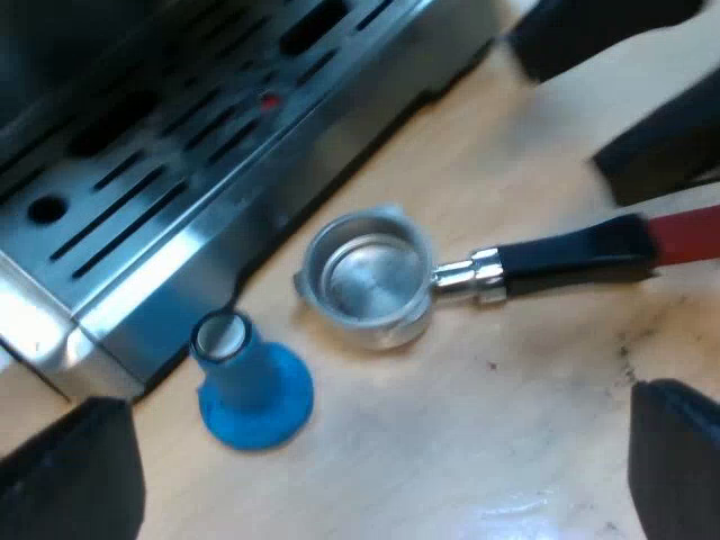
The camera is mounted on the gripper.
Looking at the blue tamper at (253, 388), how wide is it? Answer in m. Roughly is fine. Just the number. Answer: 0.05
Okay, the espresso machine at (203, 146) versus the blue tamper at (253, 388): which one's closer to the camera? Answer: blue tamper
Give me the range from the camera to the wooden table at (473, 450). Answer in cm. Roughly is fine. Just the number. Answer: 30
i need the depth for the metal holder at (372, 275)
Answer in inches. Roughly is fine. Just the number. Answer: 13
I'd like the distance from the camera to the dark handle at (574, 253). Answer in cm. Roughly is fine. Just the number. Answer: 31
